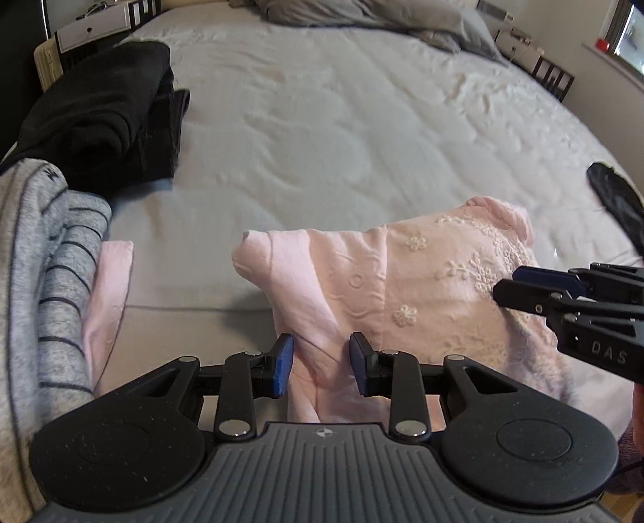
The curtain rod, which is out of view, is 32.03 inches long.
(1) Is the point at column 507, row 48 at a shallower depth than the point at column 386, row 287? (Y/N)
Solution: N
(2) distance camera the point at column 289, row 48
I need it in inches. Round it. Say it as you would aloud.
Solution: twenty-two inches
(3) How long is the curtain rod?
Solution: 32.03 inches
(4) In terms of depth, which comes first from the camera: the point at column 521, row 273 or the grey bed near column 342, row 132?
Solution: the point at column 521, row 273
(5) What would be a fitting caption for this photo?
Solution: A gripper reaches towards clothes laid out on a neatly covered bed.
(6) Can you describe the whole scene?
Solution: A bed with a pale grey cover fills most of the view, with a pillow at its far end. Folded clothes are stacked along the left side, and an embroidered pale pink garment lies in front of a dark gripper with blue fingertip pads. Another dark gripper-like device reaches in from the right.
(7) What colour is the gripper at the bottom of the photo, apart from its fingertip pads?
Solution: It is black and dark grey.
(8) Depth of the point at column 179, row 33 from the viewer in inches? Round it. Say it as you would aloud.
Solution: twenty-five inches
